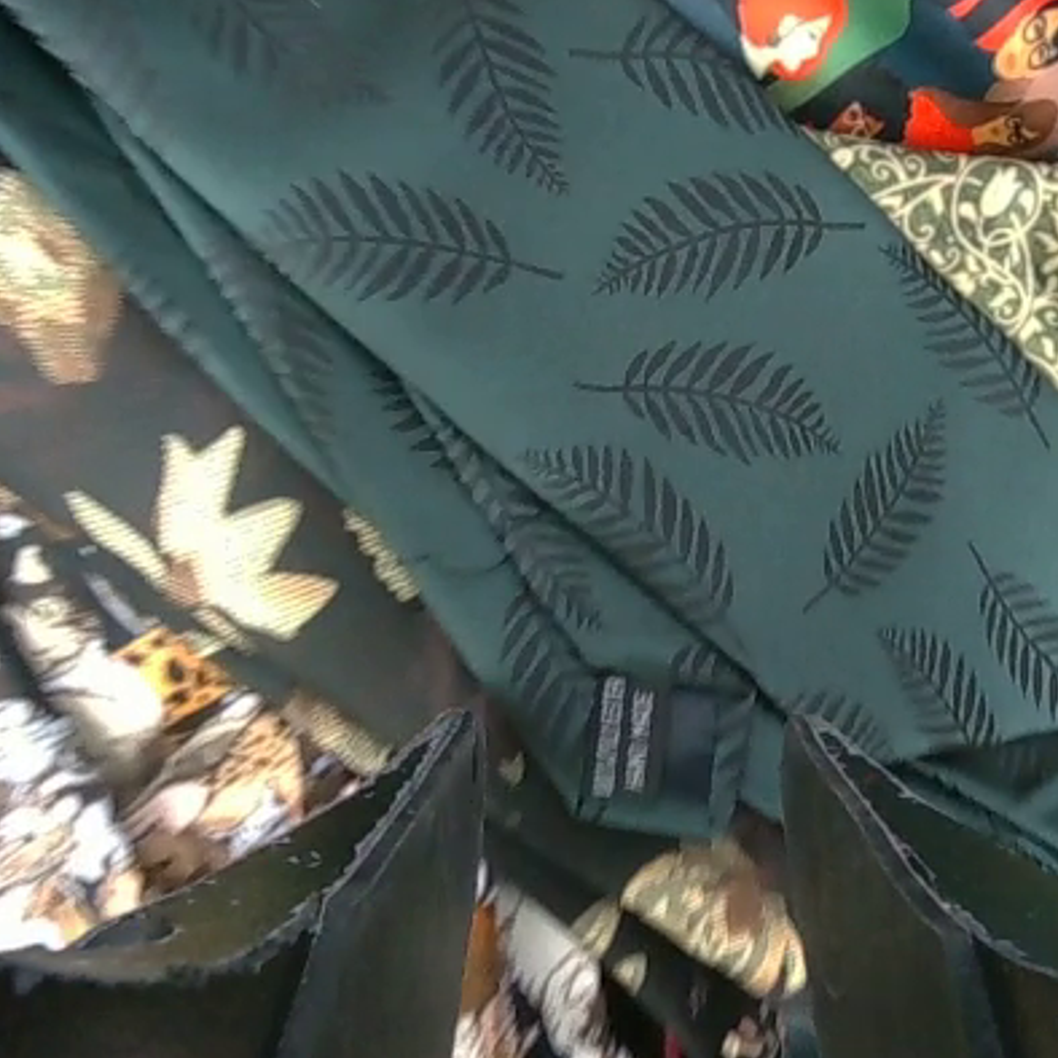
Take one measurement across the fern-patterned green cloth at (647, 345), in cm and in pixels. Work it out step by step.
True span ≈ 9.2 cm
Edge pixels: (403, 559), (840, 177)
Span in the image = √((840 − 403)² + (559 − 177)²) = 580 px
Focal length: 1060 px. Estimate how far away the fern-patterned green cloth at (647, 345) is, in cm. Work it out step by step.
Depth = focal length × true span ÷ span in the image = 1060 × 9.2 ÷ 580 = 16.8 cm
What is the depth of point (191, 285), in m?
0.14
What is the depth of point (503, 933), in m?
0.16
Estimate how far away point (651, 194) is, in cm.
16.0
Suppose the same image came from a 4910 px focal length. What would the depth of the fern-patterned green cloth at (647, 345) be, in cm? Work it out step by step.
Depth = focal length × true span ÷ span in the image = 4910 × 9.2 ÷ 580 = 77.9 cm
